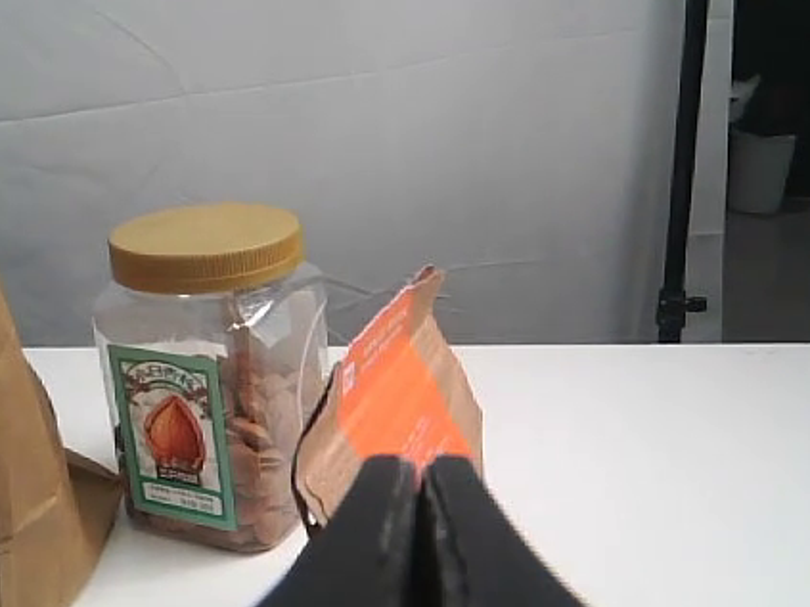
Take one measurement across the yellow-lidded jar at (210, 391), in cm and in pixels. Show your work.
Actual span: about 17.9 cm
Edge pixels: (210, 205), (210, 544)
Span in the image = 544 - 205 = 339 px
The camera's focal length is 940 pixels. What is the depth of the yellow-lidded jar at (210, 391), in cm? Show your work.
Distance from the camera = focal length * actual span / span in the image = 940 * 17.9 / 339 = 49.6 cm
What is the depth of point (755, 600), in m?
0.44
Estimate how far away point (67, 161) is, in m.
0.95
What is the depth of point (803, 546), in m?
0.48
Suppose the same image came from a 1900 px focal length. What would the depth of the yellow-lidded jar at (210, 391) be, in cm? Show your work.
Distance from the camera = focal length * actual span / span in the image = 1900 * 17.9 / 339 = 100.3 cm
